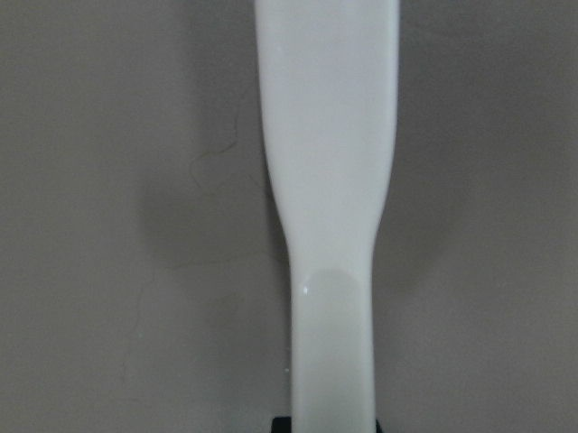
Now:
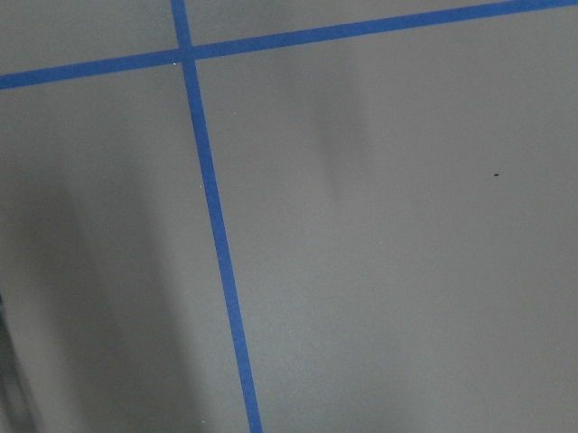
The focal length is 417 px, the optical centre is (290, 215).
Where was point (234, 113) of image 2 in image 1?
out of view
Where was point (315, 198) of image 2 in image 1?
out of view
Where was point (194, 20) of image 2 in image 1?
out of view
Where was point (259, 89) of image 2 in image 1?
out of view
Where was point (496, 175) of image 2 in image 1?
out of view
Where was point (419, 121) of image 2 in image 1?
out of view
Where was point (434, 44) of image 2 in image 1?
out of view
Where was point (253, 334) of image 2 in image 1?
out of view
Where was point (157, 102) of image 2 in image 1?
out of view
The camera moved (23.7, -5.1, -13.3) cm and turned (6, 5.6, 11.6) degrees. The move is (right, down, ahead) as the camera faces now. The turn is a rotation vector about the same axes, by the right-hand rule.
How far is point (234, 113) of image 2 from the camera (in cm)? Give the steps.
Match in image 1: out of view, so can't triangulate
Depth ≈ 31.9 cm
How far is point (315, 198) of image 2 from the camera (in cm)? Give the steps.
Match in image 1: out of view, so can't triangulate
Depth ≈ 33.0 cm
